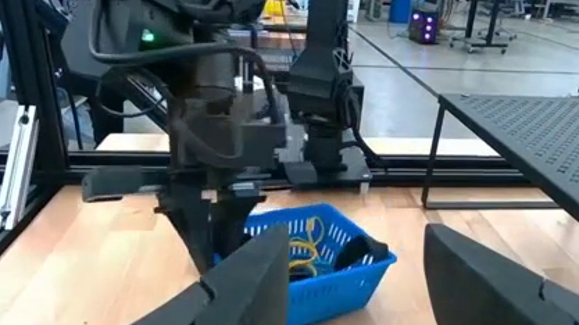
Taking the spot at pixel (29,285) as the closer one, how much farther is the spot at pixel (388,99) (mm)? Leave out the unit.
3233
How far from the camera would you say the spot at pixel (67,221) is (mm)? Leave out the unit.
538
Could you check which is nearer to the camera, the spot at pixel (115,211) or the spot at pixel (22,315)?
spot at pixel (22,315)
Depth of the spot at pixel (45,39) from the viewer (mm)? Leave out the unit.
541
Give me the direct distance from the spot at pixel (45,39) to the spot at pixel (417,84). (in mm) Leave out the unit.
3896
